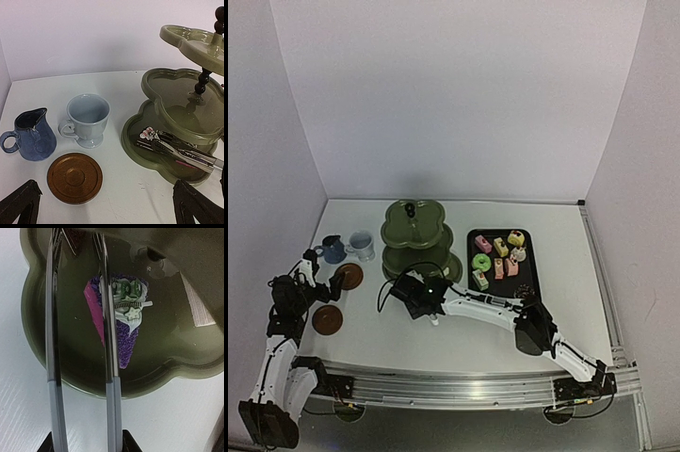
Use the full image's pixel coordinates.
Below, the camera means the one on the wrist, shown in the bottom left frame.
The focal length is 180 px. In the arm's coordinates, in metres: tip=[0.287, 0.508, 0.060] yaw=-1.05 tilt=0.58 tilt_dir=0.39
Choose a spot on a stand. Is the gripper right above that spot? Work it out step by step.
Stand: at (76, 342)
Where the gripper would land: (84, 414)
Offset right in the image ≈ -0.006 m
Offset up in the image ≈ 0.062 m
Image right, in the arm's axes = (cos(yaw), sin(yaw)) = (cos(-1.05), sin(-1.05)) = (0.498, -0.867)
Image up, in the arm's axes = (-sin(yaw), cos(yaw)) = (0.867, 0.498)
Move = offset right × image right + offset up × image up = -0.006 × (0.498, -0.867) + 0.062 × (0.867, 0.498) = (0.051, 0.036) m
New position = tip + move = (0.287, 0.508) + (0.051, 0.036) = (0.338, 0.544) m
Length of the move = √(0.051² + 0.036²) = 0.062 m
Lined up (within 0.02 m)? 0.062 ≥ 0.02, so no
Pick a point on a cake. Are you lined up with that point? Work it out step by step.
Cake: at (123, 333)
Where the gripper would land: (84, 414)
Offset right in the image ≈ 0.028 m
Offset up in the image ≈ 0.066 m
Image right, in the arm's axes = (cos(yaw), sin(yaw)) = (cos(-1.05), sin(-1.05)) = (0.498, -0.867)
Image up, in the arm's axes = (-sin(yaw), cos(yaw)) = (0.867, 0.498)
Move = offset right × image right + offset up × image up = 0.028 × (0.498, -0.867) + 0.066 × (0.867, 0.498) = (0.071, 0.009) m
New position = tip + move = (0.287, 0.508) + (0.071, 0.009) = (0.358, 0.517) m
Length of the move = √(0.071² + 0.009²) = 0.072 m
Lined up (within 0.02 m)? 0.072 ≥ 0.02, so no
